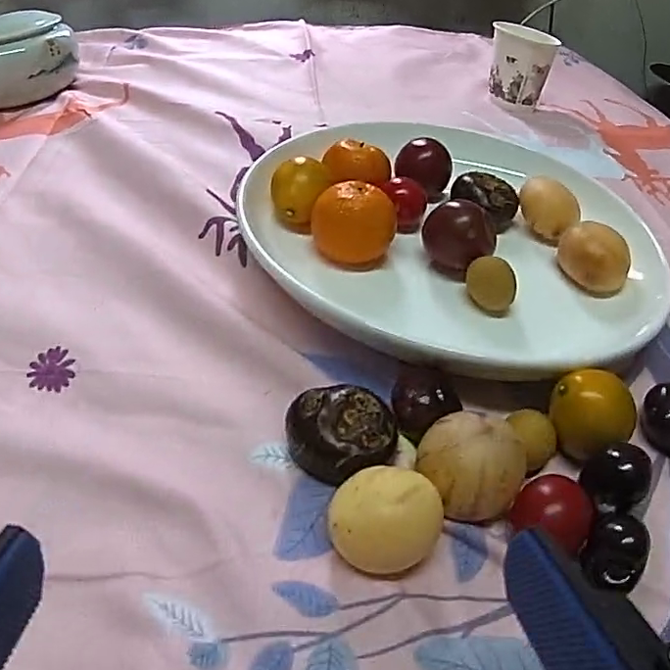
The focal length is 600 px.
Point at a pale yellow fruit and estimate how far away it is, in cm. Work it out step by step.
Position in the image: (388, 515)
Opposite edges: (328, 520), (443, 520)
Size in the image = 443 - 328 = 115 px
Real size ≈ 3.8 cm
Distance from the camera = focal length · real size / size in the image = 600 · 3.8 / 115 = 19.8 cm
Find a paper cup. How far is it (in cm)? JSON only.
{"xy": [524, 55], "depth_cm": 49.1}
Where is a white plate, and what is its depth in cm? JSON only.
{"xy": [399, 308], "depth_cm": 29.8}
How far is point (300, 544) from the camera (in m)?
0.208
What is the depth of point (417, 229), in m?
0.353
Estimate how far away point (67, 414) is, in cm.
25.2
